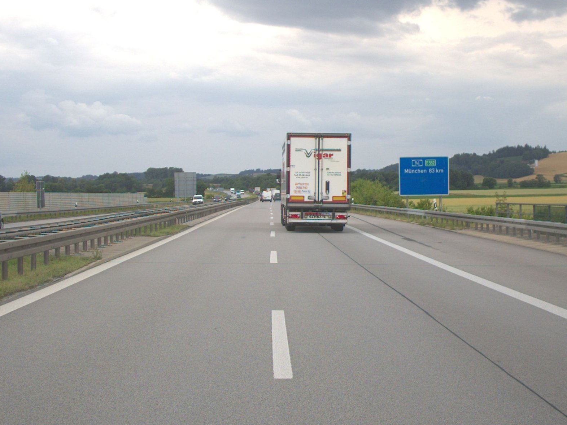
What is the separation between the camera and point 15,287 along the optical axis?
63.6ft

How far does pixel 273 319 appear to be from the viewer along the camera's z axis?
1543cm

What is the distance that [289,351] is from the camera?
12.2 m

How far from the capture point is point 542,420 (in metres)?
8.55

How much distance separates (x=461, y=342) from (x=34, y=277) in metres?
10.6

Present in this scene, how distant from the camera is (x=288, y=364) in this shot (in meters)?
11.2

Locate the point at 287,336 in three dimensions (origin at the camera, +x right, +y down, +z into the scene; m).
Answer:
(0.04, 1.34, 13.45)

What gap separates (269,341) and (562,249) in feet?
77.9

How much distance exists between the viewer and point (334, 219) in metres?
49.0

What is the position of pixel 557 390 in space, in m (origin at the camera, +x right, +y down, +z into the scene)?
(2.20, 1.42, 9.97)

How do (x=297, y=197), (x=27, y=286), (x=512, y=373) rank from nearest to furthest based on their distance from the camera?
(x=512, y=373) → (x=27, y=286) → (x=297, y=197)

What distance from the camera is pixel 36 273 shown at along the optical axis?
75.1 ft

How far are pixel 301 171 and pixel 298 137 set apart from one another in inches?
51.5

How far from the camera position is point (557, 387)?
398 inches

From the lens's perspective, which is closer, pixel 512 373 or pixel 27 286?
pixel 512 373

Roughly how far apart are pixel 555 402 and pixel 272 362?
3.00 m

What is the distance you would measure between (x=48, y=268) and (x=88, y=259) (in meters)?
1.78

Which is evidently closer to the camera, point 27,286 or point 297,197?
point 27,286

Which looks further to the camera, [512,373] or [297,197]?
[297,197]

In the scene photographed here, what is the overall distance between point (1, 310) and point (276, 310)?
362 cm

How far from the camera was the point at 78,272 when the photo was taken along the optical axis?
23.3 metres

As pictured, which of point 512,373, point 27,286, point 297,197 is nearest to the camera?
point 512,373

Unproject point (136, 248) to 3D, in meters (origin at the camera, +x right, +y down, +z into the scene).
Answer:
(-3.98, 0.95, 33.34)
